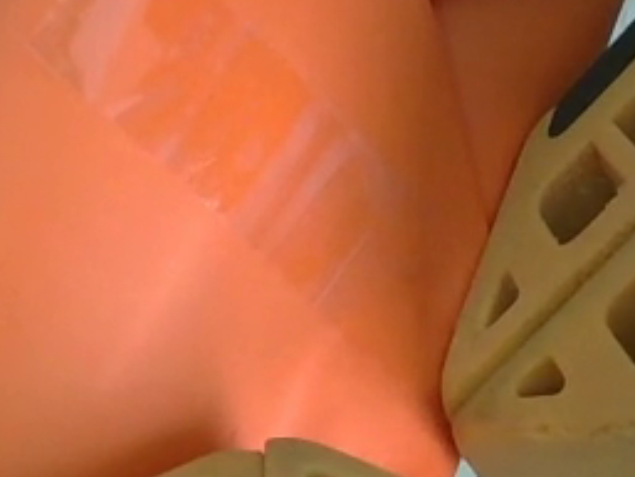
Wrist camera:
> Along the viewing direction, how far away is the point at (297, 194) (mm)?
99 mm
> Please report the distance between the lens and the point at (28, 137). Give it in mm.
85 mm
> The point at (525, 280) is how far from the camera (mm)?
108 mm
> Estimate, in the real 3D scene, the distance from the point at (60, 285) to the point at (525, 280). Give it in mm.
51 mm
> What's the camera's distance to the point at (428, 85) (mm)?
111 mm
